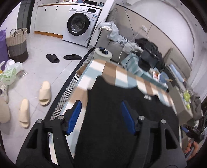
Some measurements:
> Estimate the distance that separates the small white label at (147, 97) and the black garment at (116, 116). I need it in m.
0.249 m
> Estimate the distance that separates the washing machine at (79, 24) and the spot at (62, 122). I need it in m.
1.846 m
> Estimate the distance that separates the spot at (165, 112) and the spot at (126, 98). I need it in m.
0.289 m
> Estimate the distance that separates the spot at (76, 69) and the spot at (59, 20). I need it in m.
1.491 m
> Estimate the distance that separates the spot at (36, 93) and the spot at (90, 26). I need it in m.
1.506 m
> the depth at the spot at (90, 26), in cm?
132.7 cm
